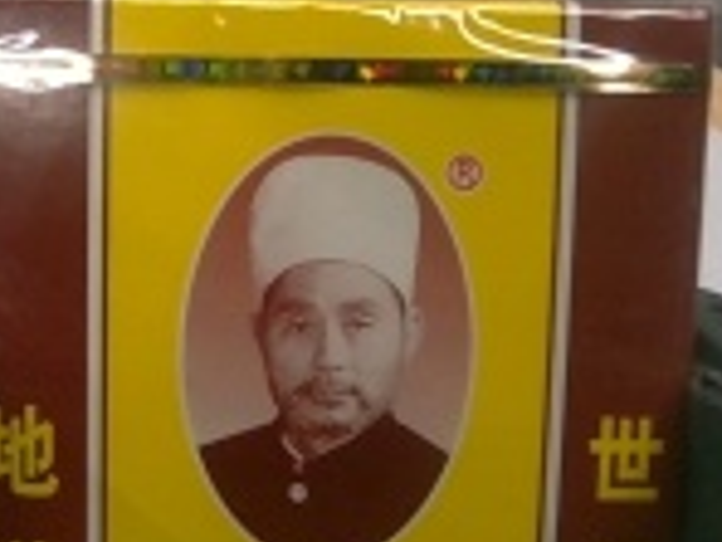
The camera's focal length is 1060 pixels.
| pixel (295,192) distance from lens (m) | 0.08 |
| line length pixel (295,192) to pixel (17,285) (m) | 0.02 |
| viewer distance to the box at (329,461) (m) | 0.08 |
| Distance (pixel (280,75), the box at (329,461)) (m) | 0.03 |
| camera depth of pixel (17,285) (m) | 0.08 |
